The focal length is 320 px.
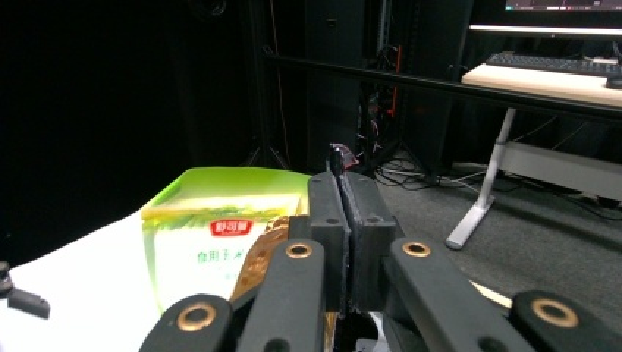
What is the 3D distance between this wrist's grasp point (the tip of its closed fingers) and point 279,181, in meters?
0.19

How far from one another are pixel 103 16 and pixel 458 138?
1.85 metres

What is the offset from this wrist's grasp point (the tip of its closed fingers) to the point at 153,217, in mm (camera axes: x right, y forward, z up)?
(-139, 152, -28)

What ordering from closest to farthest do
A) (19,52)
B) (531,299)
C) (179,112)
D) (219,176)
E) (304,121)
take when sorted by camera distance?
1. (531,299)
2. (219,176)
3. (19,52)
4. (179,112)
5. (304,121)

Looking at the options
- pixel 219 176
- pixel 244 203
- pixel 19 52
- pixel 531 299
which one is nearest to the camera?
pixel 531 299

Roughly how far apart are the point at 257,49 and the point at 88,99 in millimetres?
669

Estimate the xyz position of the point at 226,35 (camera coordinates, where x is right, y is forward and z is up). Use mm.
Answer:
(-361, 1369, 603)

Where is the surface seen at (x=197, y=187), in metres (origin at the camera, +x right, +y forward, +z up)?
(-0.095, 0.267, -0.009)

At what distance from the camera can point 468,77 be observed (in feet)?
3.49

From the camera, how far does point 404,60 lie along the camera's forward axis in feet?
6.07

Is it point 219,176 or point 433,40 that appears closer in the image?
point 219,176

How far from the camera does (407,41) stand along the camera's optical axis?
1.81 m

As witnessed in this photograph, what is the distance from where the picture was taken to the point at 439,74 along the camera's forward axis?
1.48m

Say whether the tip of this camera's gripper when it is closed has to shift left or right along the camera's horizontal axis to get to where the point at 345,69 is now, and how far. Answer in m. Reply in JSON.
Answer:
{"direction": "right", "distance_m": 0.124}

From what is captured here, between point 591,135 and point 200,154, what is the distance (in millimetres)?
1837

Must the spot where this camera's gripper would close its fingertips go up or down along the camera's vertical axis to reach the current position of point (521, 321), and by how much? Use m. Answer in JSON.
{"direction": "down", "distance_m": 0.018}

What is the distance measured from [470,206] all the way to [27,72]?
186.7cm

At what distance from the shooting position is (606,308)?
112.9cm

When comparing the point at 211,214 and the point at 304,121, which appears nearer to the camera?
the point at 211,214

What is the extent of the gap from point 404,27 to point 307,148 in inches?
34.27

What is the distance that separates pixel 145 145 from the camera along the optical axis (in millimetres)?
1238

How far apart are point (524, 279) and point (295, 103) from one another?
1280 mm

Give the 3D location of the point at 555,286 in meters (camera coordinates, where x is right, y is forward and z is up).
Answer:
(0.937, 1.211, -0.425)

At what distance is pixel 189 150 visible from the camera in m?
1.40

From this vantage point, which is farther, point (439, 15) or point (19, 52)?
point (439, 15)

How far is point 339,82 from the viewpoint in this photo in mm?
1584

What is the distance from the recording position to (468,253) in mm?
1369
